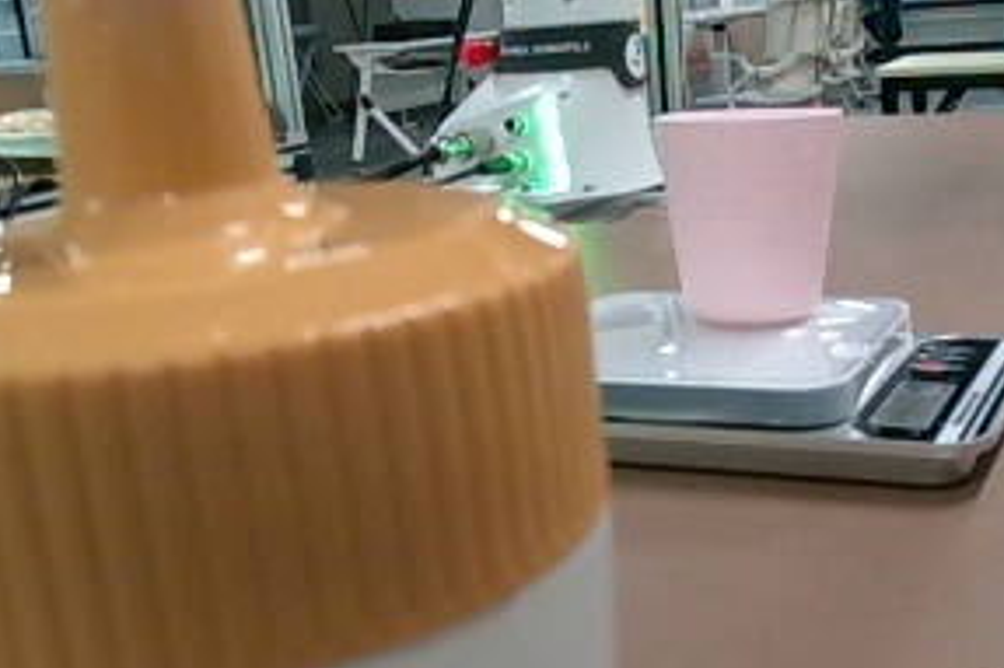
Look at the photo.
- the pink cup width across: 66 millimetres
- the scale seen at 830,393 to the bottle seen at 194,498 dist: 421 millimetres
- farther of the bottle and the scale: the scale
